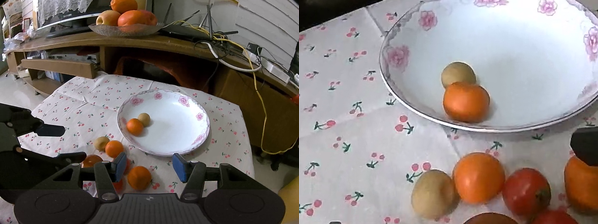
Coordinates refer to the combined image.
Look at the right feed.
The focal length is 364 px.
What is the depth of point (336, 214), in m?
0.239
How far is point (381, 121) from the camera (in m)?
0.284
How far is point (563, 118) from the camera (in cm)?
20.7
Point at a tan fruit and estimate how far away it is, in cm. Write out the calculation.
Location: (459, 75)
Edge pixels: (440, 77), (473, 71)
Size in pixels = √((473 − 440)² + (77 − 71)²) = 34 px
True size ≈ 2.5 cm
Depth = focal length × true size / size in pixels = 364 × 2.5 / 34 = 26.8 cm
